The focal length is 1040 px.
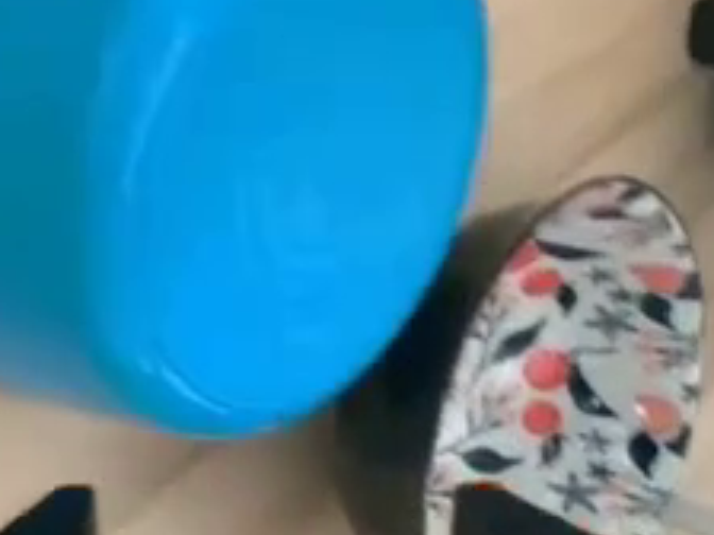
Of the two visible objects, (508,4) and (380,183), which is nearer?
(380,183)

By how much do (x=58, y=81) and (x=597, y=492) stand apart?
0.663 feet

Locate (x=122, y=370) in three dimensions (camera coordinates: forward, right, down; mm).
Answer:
(144, -34, 15)

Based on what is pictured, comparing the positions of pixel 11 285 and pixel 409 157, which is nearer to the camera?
pixel 11 285

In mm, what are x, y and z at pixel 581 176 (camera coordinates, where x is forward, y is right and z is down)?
(333, 66, -27)

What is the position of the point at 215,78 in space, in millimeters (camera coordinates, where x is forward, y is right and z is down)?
(140, -20, -25)

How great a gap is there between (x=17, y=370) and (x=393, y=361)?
92 millimetres

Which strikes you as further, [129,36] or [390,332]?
[390,332]

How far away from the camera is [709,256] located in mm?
416

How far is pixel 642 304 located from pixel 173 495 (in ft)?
0.42

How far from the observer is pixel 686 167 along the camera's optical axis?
387 millimetres

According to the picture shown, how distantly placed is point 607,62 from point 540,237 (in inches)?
3.87

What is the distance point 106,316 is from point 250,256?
1.02 inches

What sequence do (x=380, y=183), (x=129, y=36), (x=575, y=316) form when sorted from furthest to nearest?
(x=575, y=316), (x=380, y=183), (x=129, y=36)

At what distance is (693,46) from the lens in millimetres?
168

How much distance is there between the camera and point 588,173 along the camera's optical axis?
33.6 cm

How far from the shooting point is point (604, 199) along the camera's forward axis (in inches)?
9.65

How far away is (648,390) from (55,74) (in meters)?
0.20

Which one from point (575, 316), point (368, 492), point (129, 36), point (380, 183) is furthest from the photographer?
point (575, 316)

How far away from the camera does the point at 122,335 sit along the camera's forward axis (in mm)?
141

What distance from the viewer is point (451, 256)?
0.739ft

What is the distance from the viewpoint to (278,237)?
6.26 inches

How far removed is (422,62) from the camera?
0.18 m
